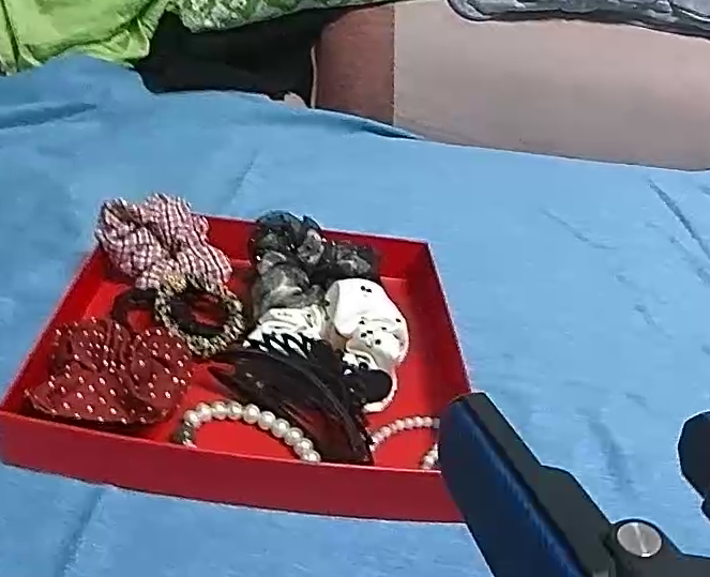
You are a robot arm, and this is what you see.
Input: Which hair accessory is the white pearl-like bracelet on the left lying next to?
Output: It is lying next to the dark hair claw clip.
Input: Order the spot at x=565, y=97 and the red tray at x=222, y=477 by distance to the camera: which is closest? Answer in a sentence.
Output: Pretty sure it's the red tray.
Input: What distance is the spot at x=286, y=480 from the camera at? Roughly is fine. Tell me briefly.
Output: 0.29 m or so.
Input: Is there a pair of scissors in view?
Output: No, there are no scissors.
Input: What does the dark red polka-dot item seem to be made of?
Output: Fabric
